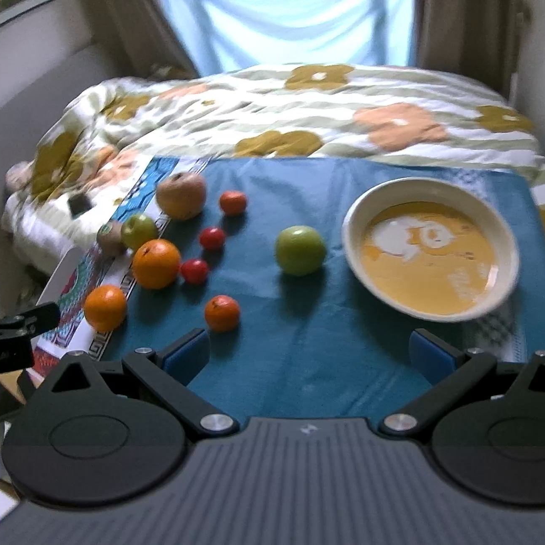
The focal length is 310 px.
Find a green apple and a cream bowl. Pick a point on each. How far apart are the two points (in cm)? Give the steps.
Green apple: at (299, 245), depth ≈ 31.3 cm
Cream bowl: at (404, 190), depth ≈ 37.6 cm
Gap across the image ≈ 14.9 cm
Depth gap = 37.6 − 31.3 = 6.3 cm
Total distance = √(gap across the image² + depth gap²) = √(14.9² + 6.3²) = 16.2 cm
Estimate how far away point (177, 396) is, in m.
0.066
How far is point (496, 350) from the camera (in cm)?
26.2
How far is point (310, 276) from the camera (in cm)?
33.8
